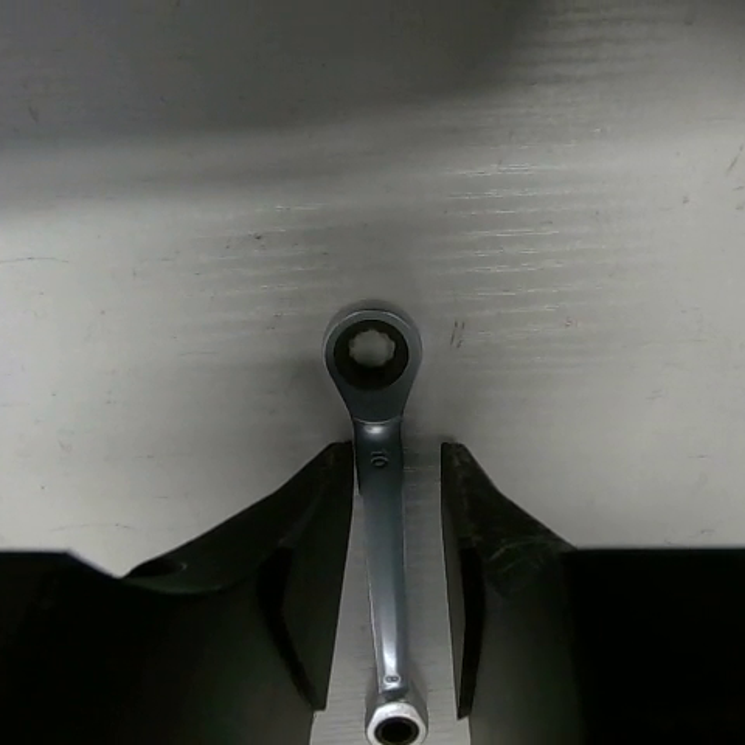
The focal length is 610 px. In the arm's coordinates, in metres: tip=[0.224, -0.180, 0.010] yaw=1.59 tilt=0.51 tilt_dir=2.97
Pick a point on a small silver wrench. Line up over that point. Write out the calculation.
Small silver wrench: pixel (377, 512)
Spot straight below the gripper: (394, 446)
Error right in the picture ≈ -0.004 m
Error up in the picture ≈ -0.016 m
Picture right, in the arm's axes = (cos(yaw), sin(yaw)) = (cos(1.59), sin(1.59)) = (-0.019, 1.000)
Picture up, in the arm's axes = (-sin(yaw), cos(yaw)) = (-1.000, -0.019)
Move = error right × picture right + error up × picture up = -0.004 × (-0.019, 1.000) + (-0.016) × (-1.000, -0.019) = (0.016, -0.004) m
Target = tip + move = (0.224, -0.180) + (0.016, -0.004) = (0.240, -0.184) m
Length of the move = √(0.016² + (-0.004)²) = 0.016 m
Lined up before moving (within 0.02 m)? 0.016 < 0.02, so yes
